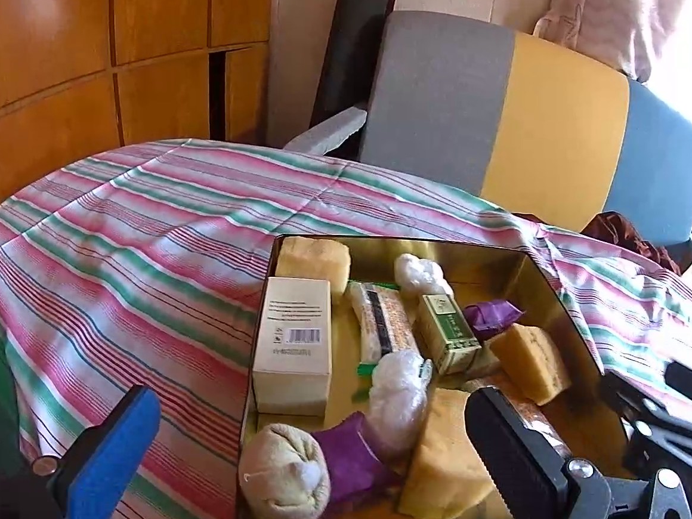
Dragging the gold tray at [481, 272] to the right in the image: away from the centre or toward the centre?
1) away from the centre
2) toward the centre
-> 1) away from the centre
Suppose the photo fades out column by column, beginning on the left. Is the purple packet at [488, 318] gone before the middle of the picture?
1) no
2) yes
-> 1) no
